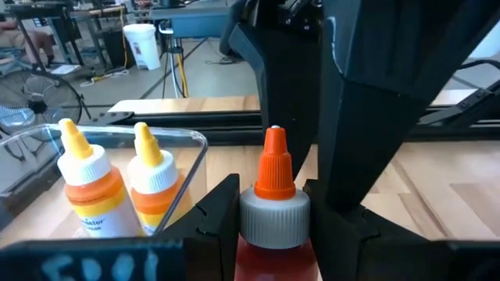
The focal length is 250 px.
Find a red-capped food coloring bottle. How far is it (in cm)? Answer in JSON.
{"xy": [275, 256], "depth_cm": 8.4}
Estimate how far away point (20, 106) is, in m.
1.888
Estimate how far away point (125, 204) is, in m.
0.188
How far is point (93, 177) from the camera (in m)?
0.163
